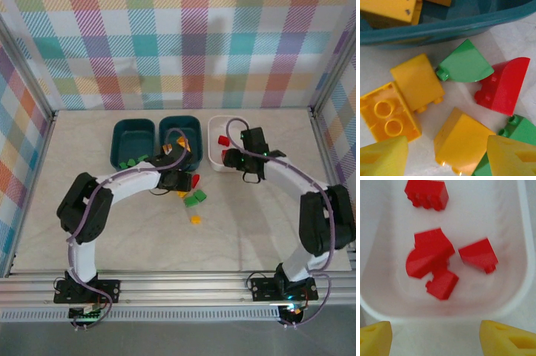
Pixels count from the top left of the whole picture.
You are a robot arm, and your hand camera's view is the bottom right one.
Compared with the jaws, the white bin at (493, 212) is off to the right.
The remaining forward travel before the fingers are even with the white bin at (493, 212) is 13 cm.
